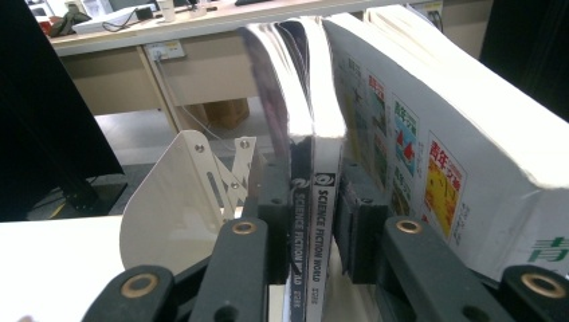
Question: Depth to point column 384, row 188, please. I need it in meters. Format: JSON
Answer: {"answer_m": 0.176}

Question: How far is point column 216, row 32 from me, looking through this camera, in meters? Format: JSON
Answer: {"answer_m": 1.351}

Question: Can you tell me which is farther away, point column 240, row 103 or point column 24, row 74? Format: JSON
Answer: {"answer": "point column 240, row 103"}

Question: Distance from camera: which is greater, point column 19, row 50 or point column 357, row 142? Format: JSON
Answer: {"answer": "point column 19, row 50"}

Question: What's the camera depth reading for point column 227, row 148, in meters? Format: JSON
Answer: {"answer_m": 1.801}

Question: What's the spatial distance between point column 384, row 188 and point column 227, row 148, in meters? Format: JSON
Answer: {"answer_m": 1.678}

Question: Measure point column 19, row 50 to point column 357, row 142, straight line. I need it in meters. Format: JSON
Answer: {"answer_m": 1.427}

